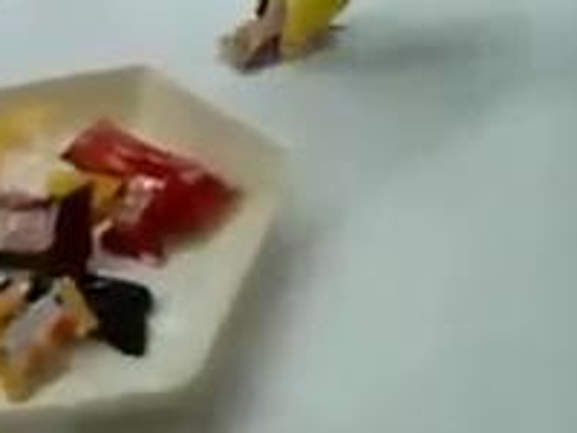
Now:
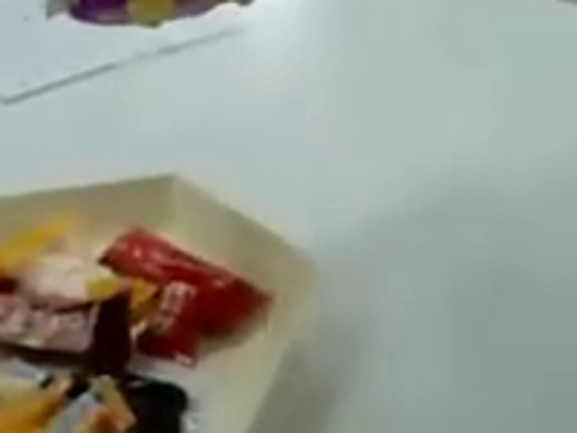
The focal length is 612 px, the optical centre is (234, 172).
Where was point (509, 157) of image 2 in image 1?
[491, 61]
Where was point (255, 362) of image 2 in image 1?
[224, 260]
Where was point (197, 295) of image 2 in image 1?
[164, 190]
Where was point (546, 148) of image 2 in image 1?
[530, 55]
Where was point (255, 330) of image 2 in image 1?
[224, 226]
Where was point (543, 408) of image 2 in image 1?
[528, 318]
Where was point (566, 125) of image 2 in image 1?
[551, 34]
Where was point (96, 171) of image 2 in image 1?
[62, 70]
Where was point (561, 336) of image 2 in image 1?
[546, 243]
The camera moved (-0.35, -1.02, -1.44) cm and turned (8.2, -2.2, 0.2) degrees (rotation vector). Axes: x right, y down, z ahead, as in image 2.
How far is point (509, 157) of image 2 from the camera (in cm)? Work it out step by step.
In image 1: (491, 61)
Lens distortion: too large to triangulate
Depth by eye ~ 39.5 cm
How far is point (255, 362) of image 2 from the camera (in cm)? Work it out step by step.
In image 1: (224, 260)
Lens distortion: too large to triangulate
Depth by eye ~ 24.4 cm
